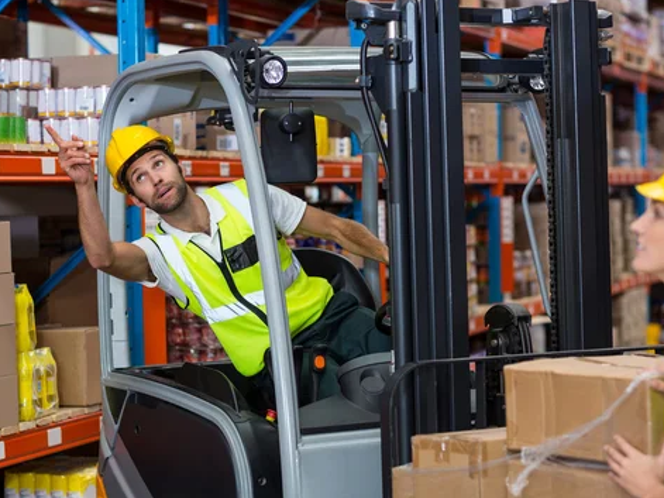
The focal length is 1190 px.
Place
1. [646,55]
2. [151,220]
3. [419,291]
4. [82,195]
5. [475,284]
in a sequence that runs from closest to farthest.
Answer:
[419,291], [82,195], [151,220], [475,284], [646,55]

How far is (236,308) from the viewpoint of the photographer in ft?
12.9

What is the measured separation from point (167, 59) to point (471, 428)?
1.40 metres

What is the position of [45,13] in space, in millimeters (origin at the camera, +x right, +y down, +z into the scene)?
(-2104, -1730, 8758)

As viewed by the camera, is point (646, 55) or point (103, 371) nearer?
point (103, 371)

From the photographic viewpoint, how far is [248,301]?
3.91 m

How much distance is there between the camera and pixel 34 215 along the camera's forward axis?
5581mm

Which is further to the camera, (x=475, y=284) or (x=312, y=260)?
(x=475, y=284)

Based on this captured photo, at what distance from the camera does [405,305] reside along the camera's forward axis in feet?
10.4

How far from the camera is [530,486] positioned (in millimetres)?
2641

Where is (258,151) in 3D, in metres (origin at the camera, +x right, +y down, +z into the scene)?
(-0.20, -0.26, 3.21)

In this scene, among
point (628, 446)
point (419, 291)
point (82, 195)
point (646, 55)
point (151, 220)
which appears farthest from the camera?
point (646, 55)

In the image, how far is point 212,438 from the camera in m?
3.37

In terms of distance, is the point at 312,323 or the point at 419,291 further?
the point at 312,323

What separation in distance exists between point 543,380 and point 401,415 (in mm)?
607

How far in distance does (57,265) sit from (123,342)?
1.65 meters

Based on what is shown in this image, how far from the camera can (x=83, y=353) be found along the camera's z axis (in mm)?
5083

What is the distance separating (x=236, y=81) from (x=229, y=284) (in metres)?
0.94

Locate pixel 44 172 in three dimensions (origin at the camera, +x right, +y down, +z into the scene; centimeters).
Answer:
(-116, -31, 480)

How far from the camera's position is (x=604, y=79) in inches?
425

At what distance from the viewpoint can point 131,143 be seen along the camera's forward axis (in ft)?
13.0

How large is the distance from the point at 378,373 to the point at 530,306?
5396 mm

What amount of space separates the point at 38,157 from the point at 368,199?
1370mm
